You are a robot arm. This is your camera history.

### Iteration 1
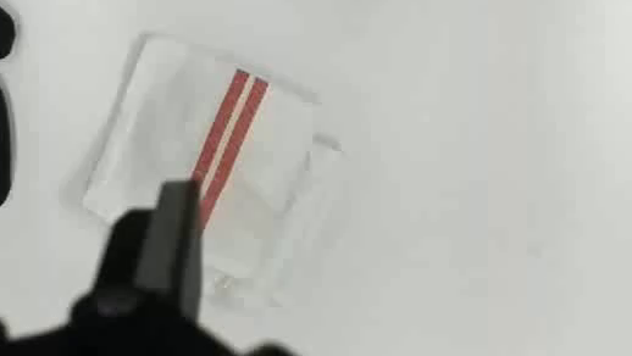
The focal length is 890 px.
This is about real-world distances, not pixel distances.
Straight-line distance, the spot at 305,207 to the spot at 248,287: 7.5 cm.
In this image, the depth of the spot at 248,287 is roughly 66.0 cm.

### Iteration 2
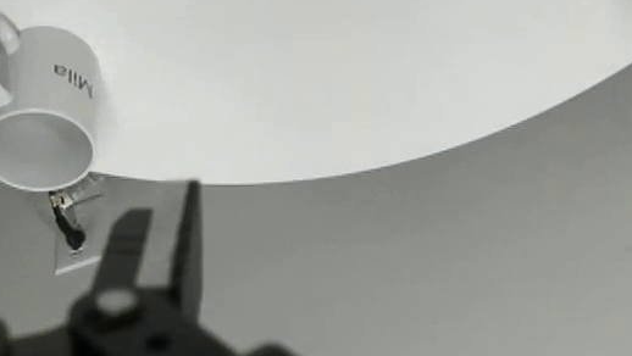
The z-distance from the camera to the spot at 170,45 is 67.0 cm.
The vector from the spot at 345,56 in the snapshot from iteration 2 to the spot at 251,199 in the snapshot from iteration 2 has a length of 46.7 cm.
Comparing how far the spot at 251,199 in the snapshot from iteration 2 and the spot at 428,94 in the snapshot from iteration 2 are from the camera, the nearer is the spot at 428,94 in the snapshot from iteration 2.
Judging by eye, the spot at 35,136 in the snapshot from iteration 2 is 64.8 cm from the camera.
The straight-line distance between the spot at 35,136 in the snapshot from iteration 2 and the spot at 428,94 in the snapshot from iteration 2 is 31.7 cm.
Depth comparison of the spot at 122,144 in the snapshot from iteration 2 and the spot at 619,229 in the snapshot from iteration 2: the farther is the spot at 619,229 in the snapshot from iteration 2.
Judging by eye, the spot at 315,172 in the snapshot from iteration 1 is 63.4 cm from the camera.
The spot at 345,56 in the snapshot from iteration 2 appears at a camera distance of 70.4 cm.
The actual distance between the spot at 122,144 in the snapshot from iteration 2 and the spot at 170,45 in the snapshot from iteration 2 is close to 10.9 cm.
